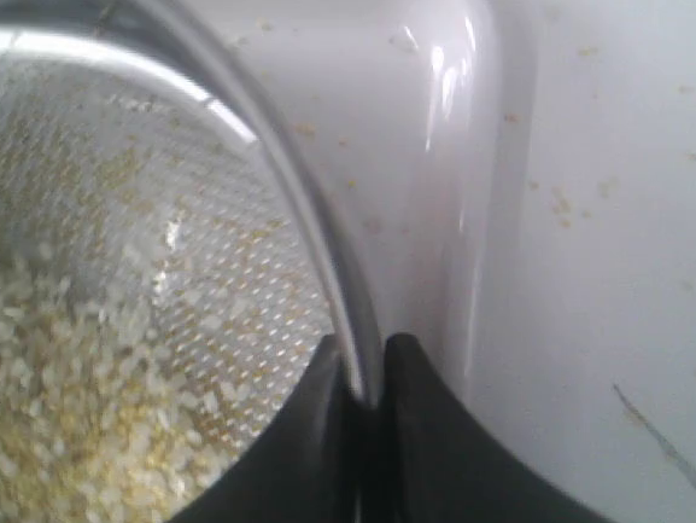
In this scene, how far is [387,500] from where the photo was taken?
7.0 centimetres

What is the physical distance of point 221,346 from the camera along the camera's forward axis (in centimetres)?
14.0

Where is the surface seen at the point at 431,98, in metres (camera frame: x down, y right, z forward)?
(-0.039, 0.020, 0.141)

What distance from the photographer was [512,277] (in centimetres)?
13.6

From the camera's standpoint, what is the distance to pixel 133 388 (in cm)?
14.4

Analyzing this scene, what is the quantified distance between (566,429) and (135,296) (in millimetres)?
104

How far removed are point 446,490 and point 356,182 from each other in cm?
8.5

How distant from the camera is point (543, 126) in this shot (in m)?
0.137

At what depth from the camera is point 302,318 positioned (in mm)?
135

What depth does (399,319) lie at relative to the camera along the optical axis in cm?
13.8

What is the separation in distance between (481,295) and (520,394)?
2.3 cm

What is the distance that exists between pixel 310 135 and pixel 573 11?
0.224 feet

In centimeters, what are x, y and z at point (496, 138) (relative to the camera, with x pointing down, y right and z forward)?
(-2.8, 3.4, 13.6)

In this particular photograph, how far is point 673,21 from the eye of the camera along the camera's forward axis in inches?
5.26

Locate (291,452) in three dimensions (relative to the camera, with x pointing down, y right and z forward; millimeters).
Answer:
(25, -7, 80)

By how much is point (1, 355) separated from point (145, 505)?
0.168ft

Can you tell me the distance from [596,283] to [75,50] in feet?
0.437

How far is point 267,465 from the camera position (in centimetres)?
7.7
